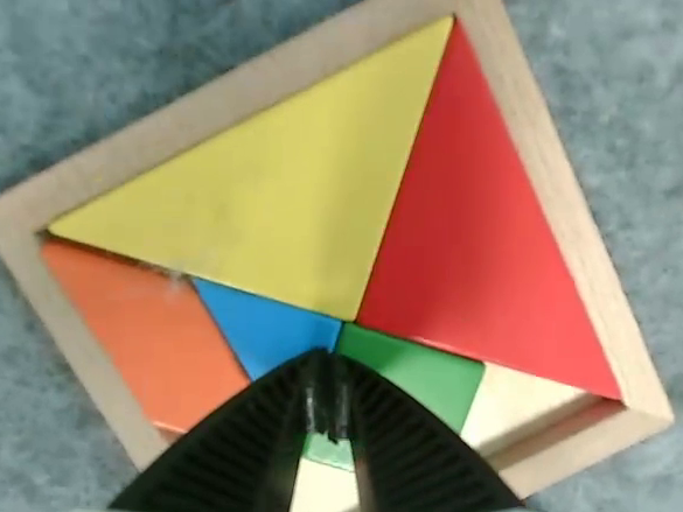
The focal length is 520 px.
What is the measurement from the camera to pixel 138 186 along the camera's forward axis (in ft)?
0.371

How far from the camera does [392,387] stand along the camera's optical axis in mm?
106

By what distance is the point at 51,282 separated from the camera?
4.64 inches

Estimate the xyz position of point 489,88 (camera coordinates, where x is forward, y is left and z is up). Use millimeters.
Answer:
(111, -31, 36)

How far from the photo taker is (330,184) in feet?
0.371

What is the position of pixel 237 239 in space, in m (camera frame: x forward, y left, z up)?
(0.115, 0.022, 0.004)

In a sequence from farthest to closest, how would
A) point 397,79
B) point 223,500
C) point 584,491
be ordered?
point 584,491 > point 397,79 > point 223,500

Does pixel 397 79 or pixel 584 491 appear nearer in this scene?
pixel 397 79

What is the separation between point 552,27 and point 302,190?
0.067 meters

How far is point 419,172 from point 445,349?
4.1 centimetres

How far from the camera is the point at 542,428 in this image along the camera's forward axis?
0.129 metres

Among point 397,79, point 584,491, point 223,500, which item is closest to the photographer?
point 223,500

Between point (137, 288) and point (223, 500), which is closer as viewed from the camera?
point (223, 500)

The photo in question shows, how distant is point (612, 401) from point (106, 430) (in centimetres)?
12.5

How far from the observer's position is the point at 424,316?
0.388 feet

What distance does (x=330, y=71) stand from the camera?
4.36 inches

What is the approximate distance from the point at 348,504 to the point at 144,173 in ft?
0.307

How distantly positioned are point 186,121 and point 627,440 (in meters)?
0.127

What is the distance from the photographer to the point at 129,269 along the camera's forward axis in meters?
0.117

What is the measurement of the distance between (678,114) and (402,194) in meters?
0.069

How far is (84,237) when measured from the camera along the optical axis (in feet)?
0.378

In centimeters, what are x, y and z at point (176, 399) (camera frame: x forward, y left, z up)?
(12.2, 3.8, -3.3)

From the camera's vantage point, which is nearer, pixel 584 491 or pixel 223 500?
pixel 223 500
